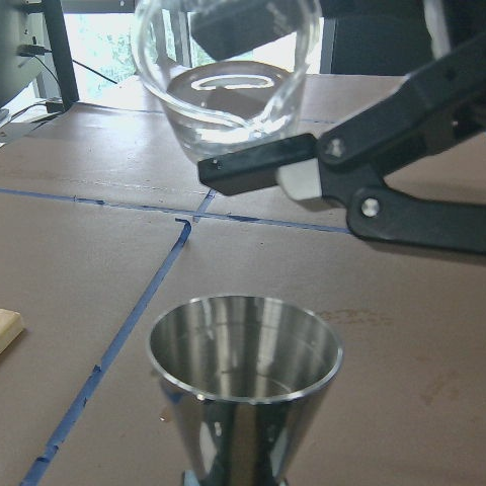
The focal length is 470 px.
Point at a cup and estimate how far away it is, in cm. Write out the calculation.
Position in the image: (223, 63)
Edge pixels: (142, 81), (304, 81)
Apparent size = 304 − 142 = 162 px
Physical size ≈ 5.0 cm
Distance from the camera = focal length × physical size ÷ apparent size = 470 × 5.0 ÷ 162 = 14.5 cm
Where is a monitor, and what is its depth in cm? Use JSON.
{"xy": [4, 25], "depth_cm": 90.0}
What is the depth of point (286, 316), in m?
0.205
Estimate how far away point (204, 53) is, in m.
0.150
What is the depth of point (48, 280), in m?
0.474
